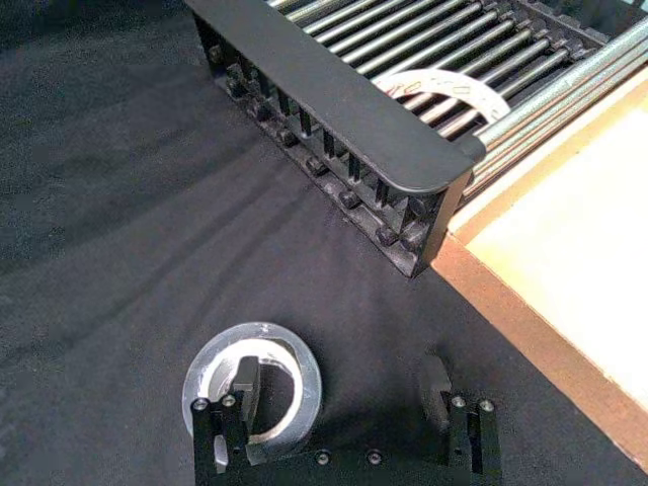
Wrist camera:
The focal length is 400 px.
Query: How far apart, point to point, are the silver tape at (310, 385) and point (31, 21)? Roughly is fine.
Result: around 41 cm
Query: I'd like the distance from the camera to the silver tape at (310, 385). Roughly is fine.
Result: around 17 cm
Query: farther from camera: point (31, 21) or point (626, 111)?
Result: point (31, 21)
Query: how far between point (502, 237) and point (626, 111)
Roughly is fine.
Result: around 13 cm
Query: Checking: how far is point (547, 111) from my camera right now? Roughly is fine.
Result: around 18 cm
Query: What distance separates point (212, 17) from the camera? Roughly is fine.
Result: around 20 cm
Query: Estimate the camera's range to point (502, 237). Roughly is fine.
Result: around 22 cm
